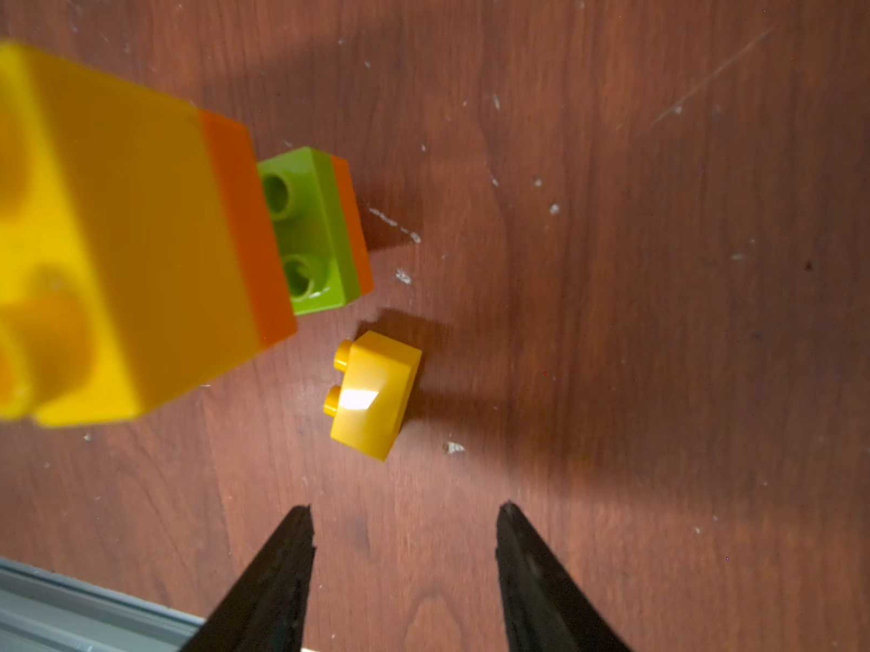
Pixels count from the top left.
range to the loose yellow lego brick near column 371, row 394 from gripper tips (millimetres) ... 34
